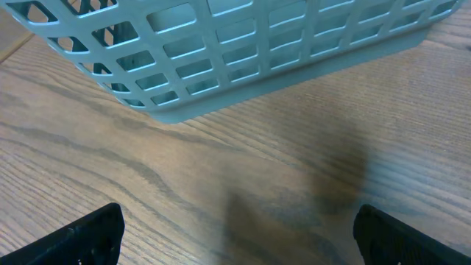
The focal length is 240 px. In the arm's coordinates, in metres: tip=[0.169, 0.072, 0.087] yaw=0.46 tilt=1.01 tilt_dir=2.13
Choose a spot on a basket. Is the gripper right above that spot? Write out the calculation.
Basket: at (185, 56)
Spot straight below the gripper: (256, 246)
Error right in the image ≈ -0.036 m
Error up in the image ≈ 0.107 m
Image right, in the arm's axes = (cos(yaw), sin(yaw)) = (cos(0.46), sin(0.46)) = (0.896, 0.444)
Image up, in the arm's axes = (-sin(yaw), cos(yaw)) = (-0.444, 0.896)
Move = error right × image right + error up × image up = -0.036 × (0.896, 0.444) + 0.107 × (-0.444, 0.896) = (-0.080, 0.080) m
Target = tip + move = (0.169, 0.072) + (-0.080, 0.080) = (0.089, 0.152) m
Distance to move = √((-0.080)² + 0.080²) = 0.113 m
Lined up (within 0.02 m)? 0.113 ≥ 0.02, so no
